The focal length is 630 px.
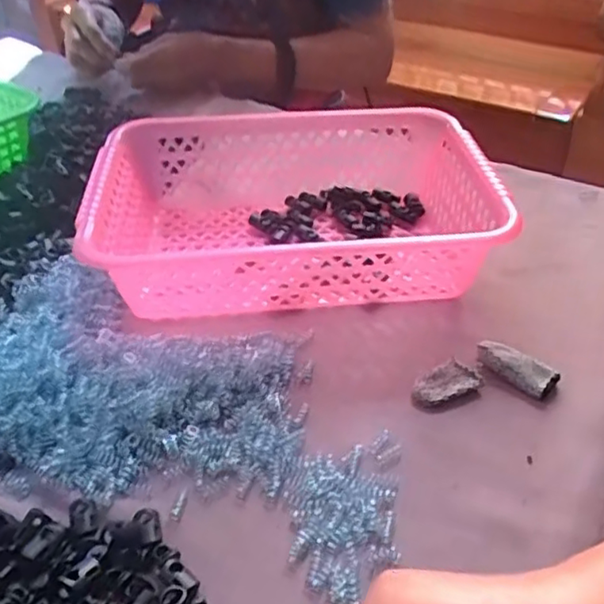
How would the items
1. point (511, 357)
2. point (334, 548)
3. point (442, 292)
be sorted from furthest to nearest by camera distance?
point (442, 292)
point (511, 357)
point (334, 548)

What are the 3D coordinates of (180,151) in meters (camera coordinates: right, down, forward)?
(-0.112, -0.139, 0.578)

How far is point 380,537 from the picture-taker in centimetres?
33.1

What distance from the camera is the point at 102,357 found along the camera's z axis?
15.95 inches

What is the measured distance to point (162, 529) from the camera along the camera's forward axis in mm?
336

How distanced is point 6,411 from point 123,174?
0.749 ft

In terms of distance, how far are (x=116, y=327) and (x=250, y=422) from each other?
5.57 inches

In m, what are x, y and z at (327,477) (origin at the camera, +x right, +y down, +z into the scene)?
(0.015, 0.100, 0.357)

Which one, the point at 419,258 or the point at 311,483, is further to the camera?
the point at 419,258

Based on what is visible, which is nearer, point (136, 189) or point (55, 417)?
point (55, 417)

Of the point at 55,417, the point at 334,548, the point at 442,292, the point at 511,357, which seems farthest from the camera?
the point at 442,292

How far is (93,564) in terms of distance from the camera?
0.31 m

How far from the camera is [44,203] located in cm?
56.2

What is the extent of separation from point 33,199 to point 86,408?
262 mm

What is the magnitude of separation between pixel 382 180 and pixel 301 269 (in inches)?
8.35

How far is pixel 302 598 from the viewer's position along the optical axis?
0.31 meters

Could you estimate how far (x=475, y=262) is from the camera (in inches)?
17.65

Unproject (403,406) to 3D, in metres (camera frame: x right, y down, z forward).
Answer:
(0.066, 0.068, 0.409)

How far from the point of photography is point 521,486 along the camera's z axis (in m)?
0.36

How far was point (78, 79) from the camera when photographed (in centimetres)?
84.9

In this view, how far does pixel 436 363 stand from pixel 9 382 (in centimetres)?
27.9

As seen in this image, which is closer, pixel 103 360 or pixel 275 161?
pixel 103 360

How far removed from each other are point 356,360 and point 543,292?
0.567 feet
